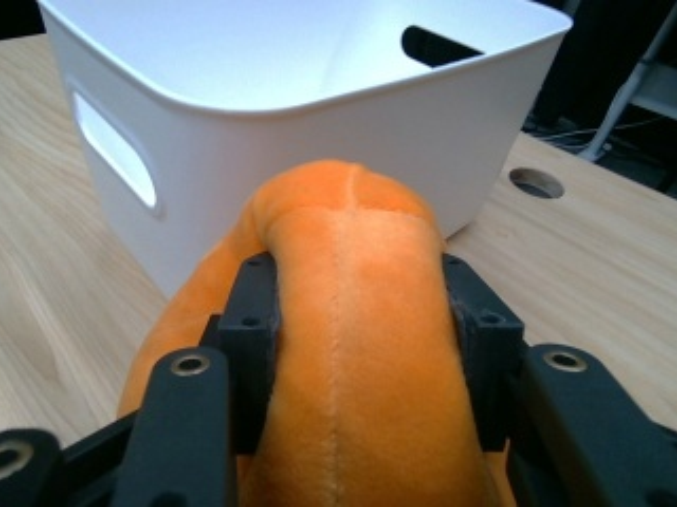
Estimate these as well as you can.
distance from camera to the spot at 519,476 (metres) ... 0.07
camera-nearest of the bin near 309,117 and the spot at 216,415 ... spot at 216,415
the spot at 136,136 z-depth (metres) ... 0.17
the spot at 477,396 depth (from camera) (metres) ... 0.08
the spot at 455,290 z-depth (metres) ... 0.09
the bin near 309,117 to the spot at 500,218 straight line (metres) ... 0.27
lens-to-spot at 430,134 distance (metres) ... 0.21
